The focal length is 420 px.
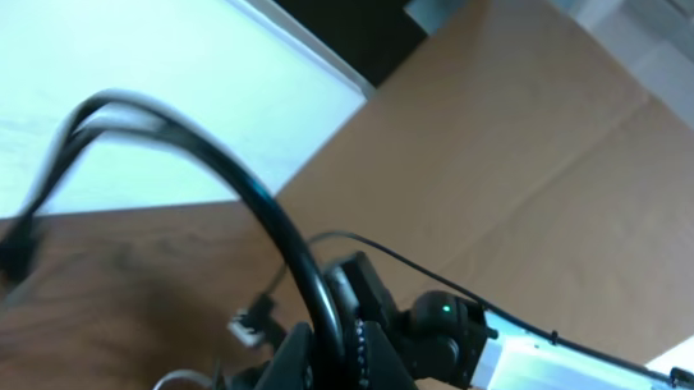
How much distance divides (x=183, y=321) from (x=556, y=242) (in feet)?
2.470

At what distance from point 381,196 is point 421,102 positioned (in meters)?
0.240

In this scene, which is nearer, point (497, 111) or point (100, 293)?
point (100, 293)

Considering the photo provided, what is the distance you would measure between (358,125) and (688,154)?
2.225 feet

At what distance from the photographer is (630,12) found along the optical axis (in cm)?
160.3

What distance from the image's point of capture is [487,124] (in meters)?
0.933

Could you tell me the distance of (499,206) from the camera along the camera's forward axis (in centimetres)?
93.1

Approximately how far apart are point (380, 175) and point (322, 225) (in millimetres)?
198

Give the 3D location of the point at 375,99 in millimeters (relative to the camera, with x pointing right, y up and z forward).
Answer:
(68, 234, 1018)

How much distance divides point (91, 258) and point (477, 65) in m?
0.835

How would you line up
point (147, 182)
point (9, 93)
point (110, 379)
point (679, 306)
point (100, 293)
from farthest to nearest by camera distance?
point (679, 306), point (147, 182), point (100, 293), point (110, 379), point (9, 93)

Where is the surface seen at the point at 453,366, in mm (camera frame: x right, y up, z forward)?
(87, -141, 341)

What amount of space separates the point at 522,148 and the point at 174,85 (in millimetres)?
720

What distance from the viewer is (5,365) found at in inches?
14.75

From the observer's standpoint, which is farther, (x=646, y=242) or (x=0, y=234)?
(x=646, y=242)

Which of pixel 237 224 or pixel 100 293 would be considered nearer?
pixel 100 293

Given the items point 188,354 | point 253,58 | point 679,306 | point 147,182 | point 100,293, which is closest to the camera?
point 100,293

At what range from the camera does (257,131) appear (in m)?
0.757

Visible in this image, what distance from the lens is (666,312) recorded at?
83.0cm

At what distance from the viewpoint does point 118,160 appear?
54.6cm

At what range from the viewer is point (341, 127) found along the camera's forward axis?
1.043m

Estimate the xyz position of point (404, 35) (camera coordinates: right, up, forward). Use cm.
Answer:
(13.8, 38.5, 100.3)

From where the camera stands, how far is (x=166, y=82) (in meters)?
0.491
